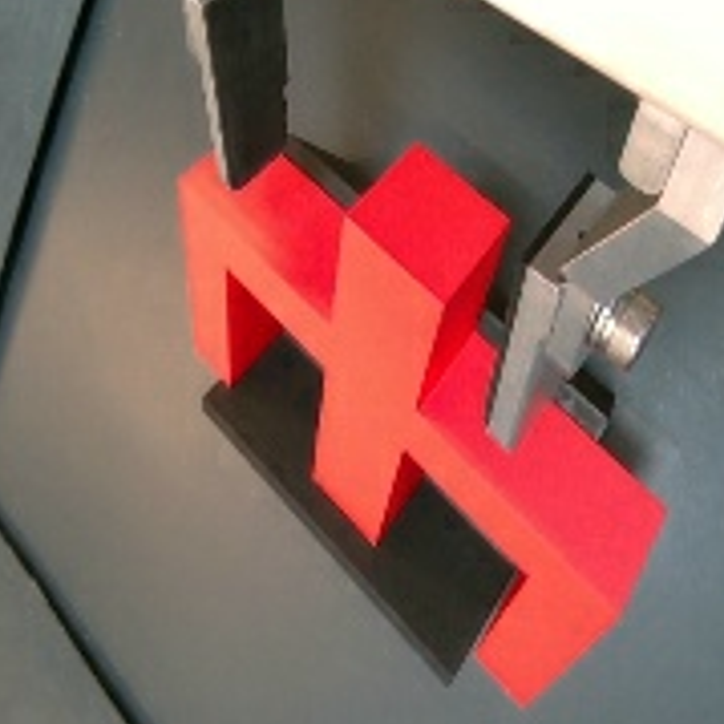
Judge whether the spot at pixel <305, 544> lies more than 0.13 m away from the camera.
Yes
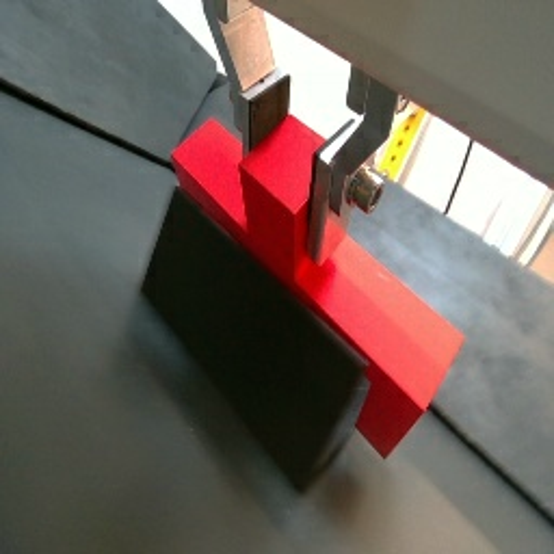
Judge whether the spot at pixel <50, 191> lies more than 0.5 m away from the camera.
No
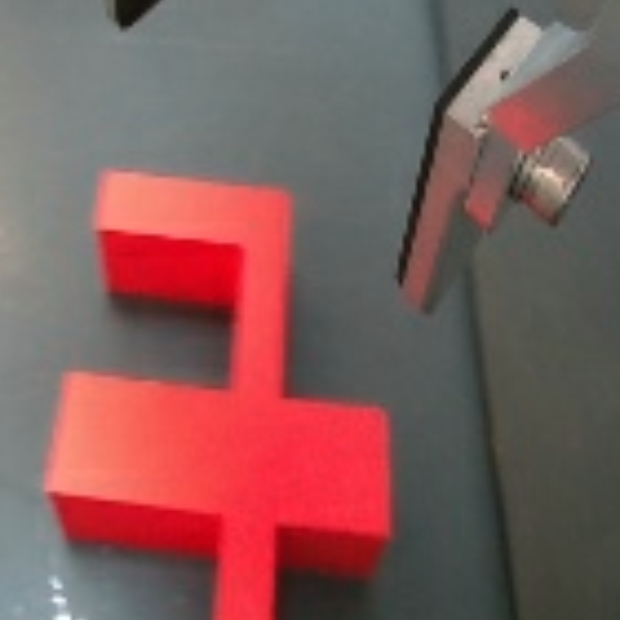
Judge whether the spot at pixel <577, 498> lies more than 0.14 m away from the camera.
Yes
